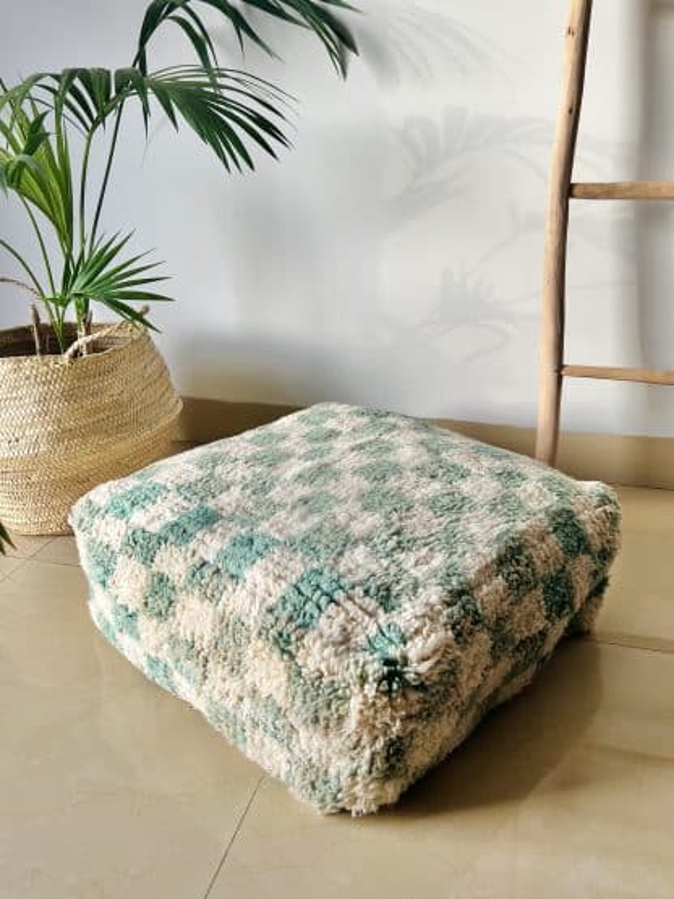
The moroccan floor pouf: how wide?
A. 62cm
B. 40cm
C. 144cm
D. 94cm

A.

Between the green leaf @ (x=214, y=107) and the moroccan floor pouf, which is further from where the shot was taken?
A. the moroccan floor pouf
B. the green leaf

B.

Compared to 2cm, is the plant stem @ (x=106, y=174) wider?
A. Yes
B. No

B.

